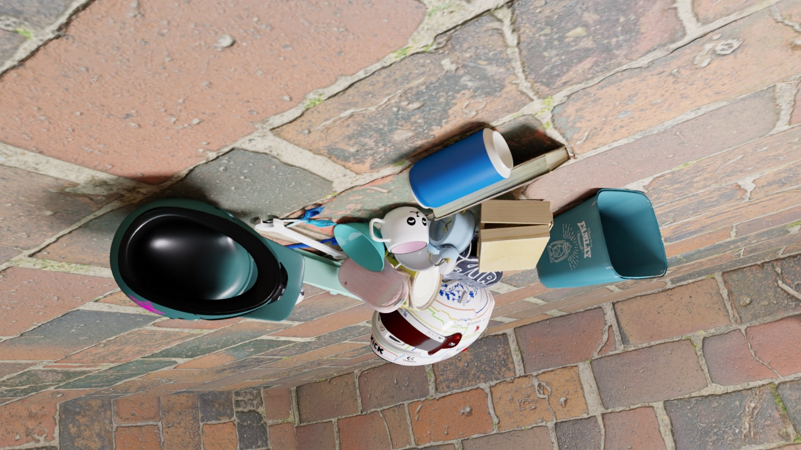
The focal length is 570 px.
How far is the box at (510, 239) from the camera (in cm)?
112.7
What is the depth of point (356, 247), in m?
1.08
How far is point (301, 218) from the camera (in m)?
1.01
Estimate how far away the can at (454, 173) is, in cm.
86.1
